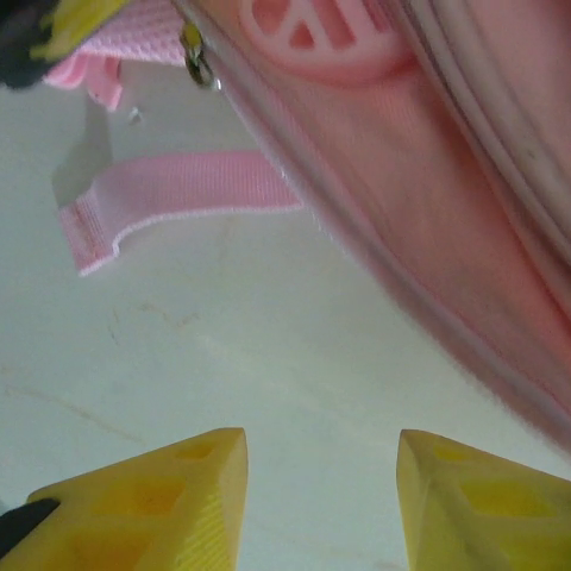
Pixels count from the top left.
[request] Teleop check — nudging the hand 20 centimeters forward, would it still be short of the loose pink strap located at (176, 196)? Yes or no?
[reply] no
[request] pointing at the loose pink strap located at (176, 196): required horizontal and vertical move
[cm]
[reply] 4.9 centimeters left, then 2.9 centimeters up
